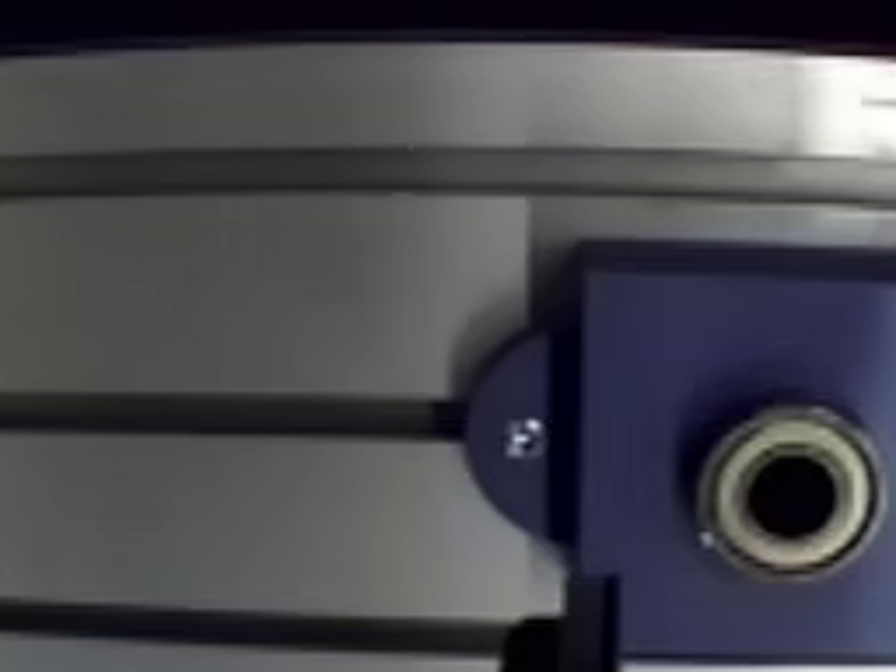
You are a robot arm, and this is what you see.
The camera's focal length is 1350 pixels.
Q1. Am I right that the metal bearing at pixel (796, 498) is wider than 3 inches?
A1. No.

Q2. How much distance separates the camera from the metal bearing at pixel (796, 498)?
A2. 9.5 inches.

